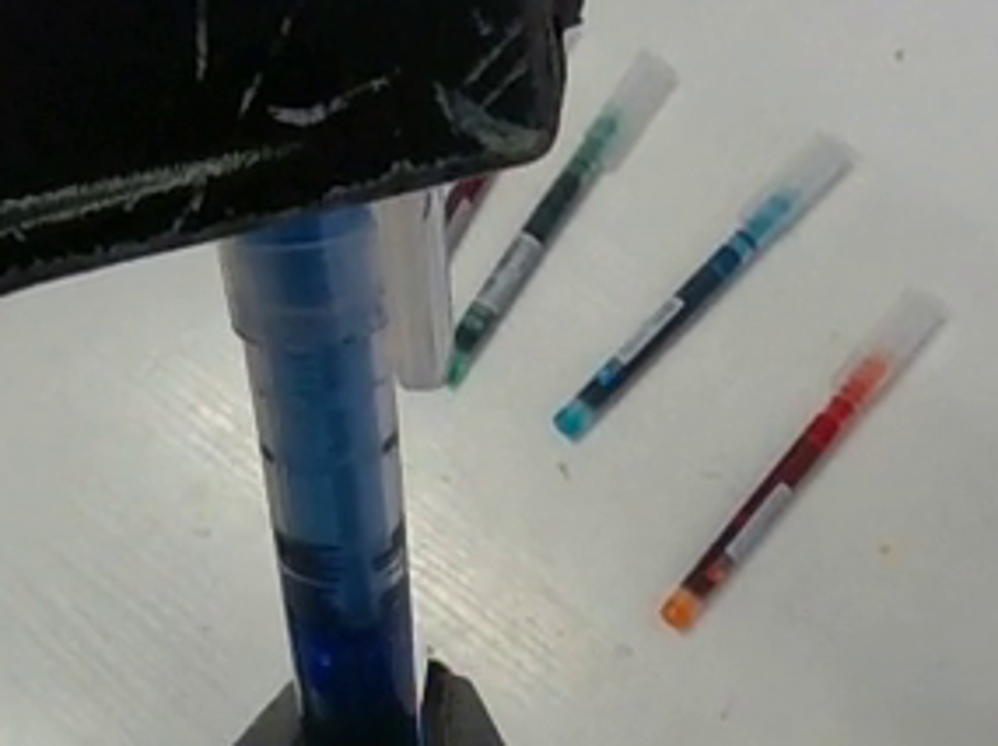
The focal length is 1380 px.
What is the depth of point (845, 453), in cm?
45.6
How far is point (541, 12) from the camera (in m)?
0.069
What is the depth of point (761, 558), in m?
0.451
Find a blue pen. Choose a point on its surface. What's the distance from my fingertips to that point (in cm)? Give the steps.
Where the fingertips would meet: at (376, 706), depth ≈ 14.9 cm
Blue pen: at (807, 176), depth ≈ 48.0 cm
Ahead = object depth - fingertip depth = 48.0 - 14.9 = 33.1 cm
Right of the fingertips ≈ 13.9 cm
Down from the fingertips ≈ -14.4 cm
Distance = sqrt(ahead^2 + right^2 + down^2) = sqrt(33.1^2 + 13.9^2 + (-14.4)^2) = 38.7 cm
